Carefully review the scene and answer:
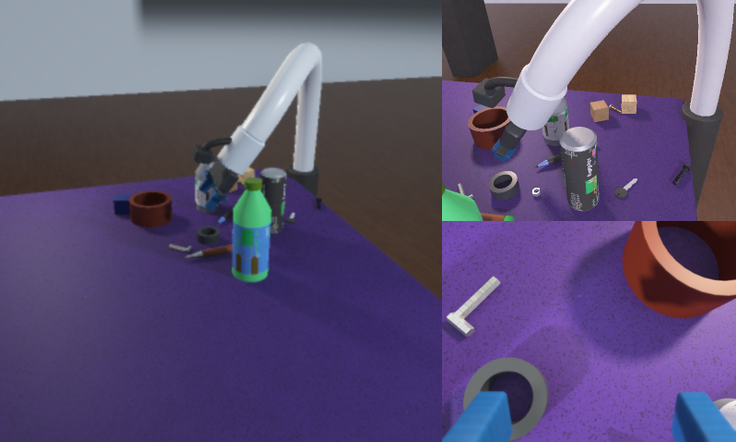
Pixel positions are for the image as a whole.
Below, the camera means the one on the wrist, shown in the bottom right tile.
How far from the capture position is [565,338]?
164 millimetres

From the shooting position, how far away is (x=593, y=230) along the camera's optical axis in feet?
0.61

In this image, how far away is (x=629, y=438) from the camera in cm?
15.2

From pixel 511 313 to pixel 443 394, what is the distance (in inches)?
2.74

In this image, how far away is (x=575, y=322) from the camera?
16.7 cm

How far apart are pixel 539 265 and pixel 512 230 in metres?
0.04

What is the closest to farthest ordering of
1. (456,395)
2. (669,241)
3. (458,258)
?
1. (456,395)
2. (458,258)
3. (669,241)

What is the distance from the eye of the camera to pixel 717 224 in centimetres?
17.7

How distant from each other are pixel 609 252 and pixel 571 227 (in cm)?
3.9

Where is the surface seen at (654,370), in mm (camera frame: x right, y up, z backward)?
(49, -29, -165)

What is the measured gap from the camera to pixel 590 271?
178 mm

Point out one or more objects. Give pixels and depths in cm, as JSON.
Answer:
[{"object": "hex key", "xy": [470, 306], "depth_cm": 15.5}]

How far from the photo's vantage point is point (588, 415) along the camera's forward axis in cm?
15.3

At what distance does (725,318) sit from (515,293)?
0.17 metres

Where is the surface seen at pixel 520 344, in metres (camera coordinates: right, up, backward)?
(-0.050, -0.009, -0.159)

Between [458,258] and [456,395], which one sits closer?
[456,395]

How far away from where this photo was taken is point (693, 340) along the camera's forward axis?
174mm
